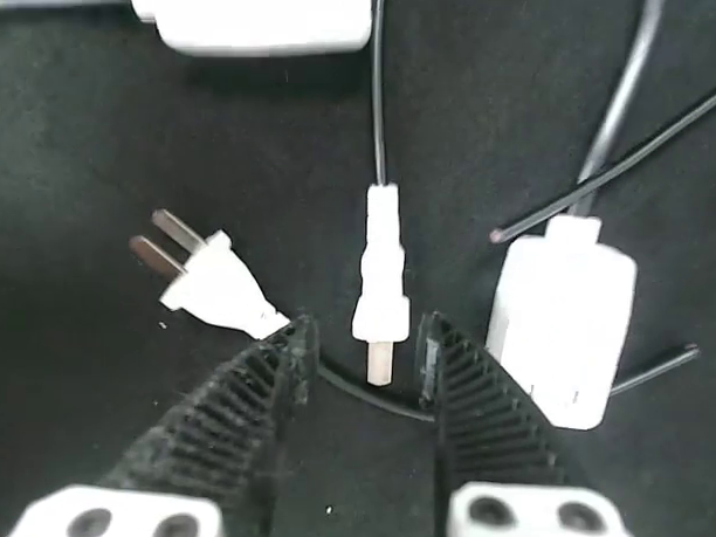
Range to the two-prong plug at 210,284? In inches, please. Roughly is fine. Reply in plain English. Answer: From the viewpoint of this photo, the two-prong plug at 210,284 is 5 in away.
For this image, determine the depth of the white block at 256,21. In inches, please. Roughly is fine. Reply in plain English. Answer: By my estimate, the white block at 256,21 is 5 in from the camera.
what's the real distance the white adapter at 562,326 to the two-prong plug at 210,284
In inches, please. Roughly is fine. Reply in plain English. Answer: The distance of the white adapter at 562,326 from the two-prong plug at 210,284 is about 4 in.
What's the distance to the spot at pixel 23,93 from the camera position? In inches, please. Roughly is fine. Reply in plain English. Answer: In camera coordinates, the spot at pixel 23,93 has a depth of 6 in.
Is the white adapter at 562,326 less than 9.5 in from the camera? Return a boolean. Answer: True
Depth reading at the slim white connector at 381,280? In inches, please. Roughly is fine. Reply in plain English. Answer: By my estimate, the slim white connector at 381,280 is 5 in from the camera.
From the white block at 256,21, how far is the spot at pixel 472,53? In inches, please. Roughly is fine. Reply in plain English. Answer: Between the white block at 256,21 and the spot at pixel 472,53, the distance is 2 in.
